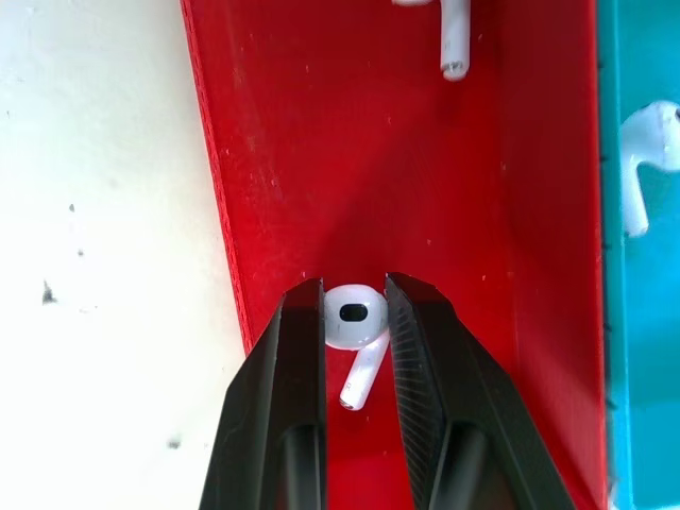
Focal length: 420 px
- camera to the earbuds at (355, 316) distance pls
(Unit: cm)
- I'd say 9.7 cm.
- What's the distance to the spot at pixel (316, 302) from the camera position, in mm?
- 79 mm.
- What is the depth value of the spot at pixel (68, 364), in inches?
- Around 5.0 in.
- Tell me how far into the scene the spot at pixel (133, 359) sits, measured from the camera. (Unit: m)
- The spot at pixel (133, 359) sits about 0.129 m away.
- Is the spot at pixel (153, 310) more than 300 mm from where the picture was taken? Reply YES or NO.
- NO
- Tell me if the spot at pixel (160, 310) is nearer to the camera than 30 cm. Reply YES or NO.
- YES
